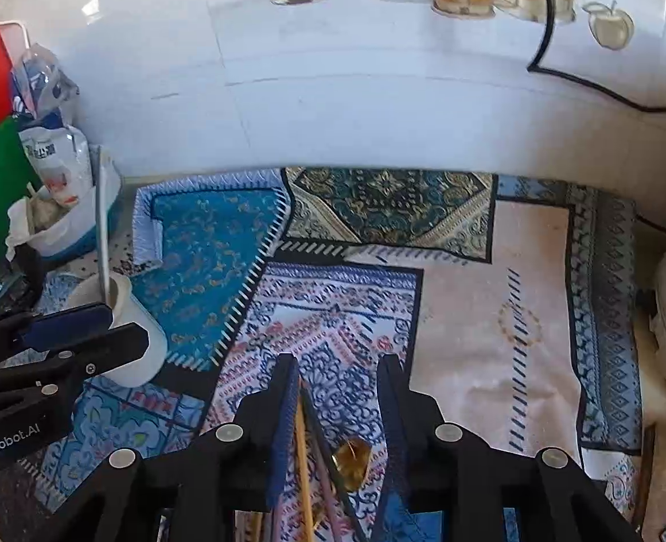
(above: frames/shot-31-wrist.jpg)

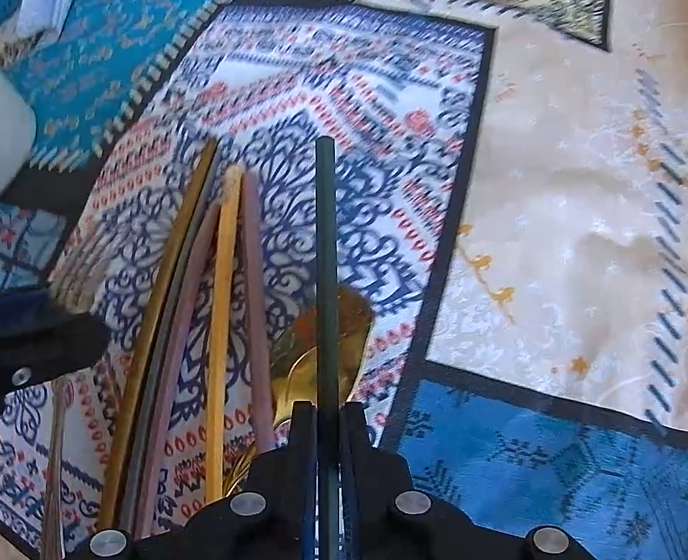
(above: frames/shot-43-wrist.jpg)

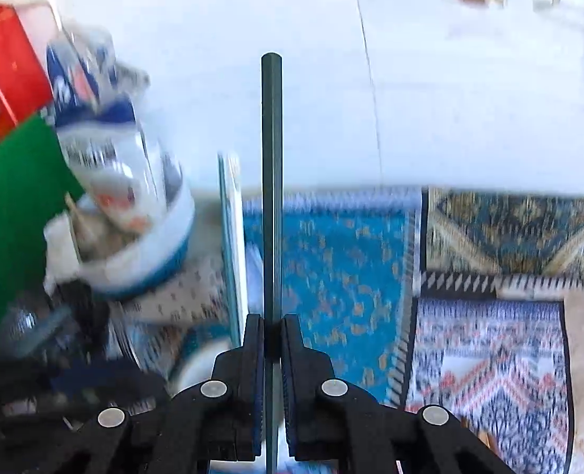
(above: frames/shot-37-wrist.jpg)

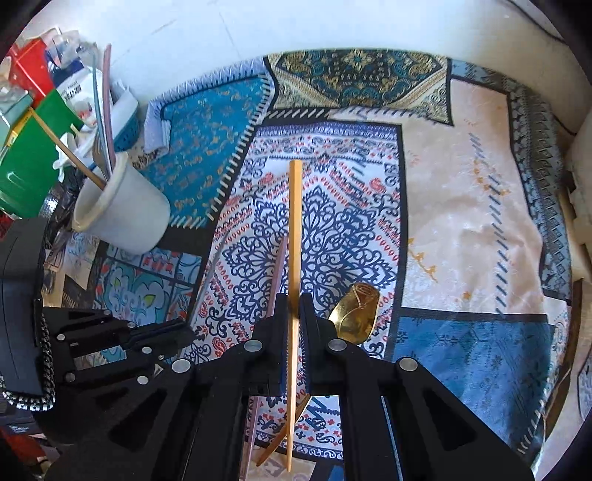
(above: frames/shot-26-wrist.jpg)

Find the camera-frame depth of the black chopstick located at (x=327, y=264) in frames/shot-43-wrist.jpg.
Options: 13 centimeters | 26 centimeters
13 centimeters
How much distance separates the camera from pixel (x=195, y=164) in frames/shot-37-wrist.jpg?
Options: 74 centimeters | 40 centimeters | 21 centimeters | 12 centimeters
40 centimeters
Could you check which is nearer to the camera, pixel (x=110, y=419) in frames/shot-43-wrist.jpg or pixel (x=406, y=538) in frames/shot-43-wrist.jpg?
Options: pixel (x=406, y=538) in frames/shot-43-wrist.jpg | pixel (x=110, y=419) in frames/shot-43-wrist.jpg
pixel (x=406, y=538) in frames/shot-43-wrist.jpg
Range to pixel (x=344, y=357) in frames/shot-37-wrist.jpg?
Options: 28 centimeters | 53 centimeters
28 centimeters
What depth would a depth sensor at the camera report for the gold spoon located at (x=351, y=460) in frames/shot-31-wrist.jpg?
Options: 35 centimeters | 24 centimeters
24 centimeters
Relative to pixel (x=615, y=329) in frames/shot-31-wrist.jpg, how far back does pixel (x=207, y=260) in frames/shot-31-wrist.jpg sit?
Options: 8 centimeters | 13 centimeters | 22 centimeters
13 centimeters
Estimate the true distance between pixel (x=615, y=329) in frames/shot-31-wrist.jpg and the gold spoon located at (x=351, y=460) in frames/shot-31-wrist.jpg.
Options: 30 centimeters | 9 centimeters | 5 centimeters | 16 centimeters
30 centimeters
